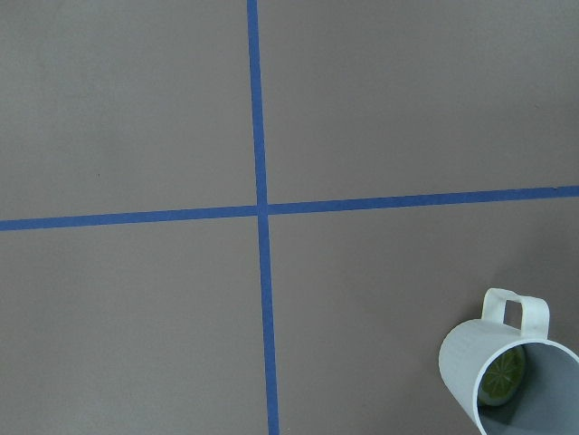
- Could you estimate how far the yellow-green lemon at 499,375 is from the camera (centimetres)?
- ~35.3 centimetres
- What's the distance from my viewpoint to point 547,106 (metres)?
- ~0.383 metres
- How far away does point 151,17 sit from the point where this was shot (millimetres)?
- ~412 millimetres
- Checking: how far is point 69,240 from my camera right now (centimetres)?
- ~40.6 centimetres
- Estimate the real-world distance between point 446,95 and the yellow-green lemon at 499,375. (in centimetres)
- ~25.0 centimetres
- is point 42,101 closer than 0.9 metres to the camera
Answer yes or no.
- yes
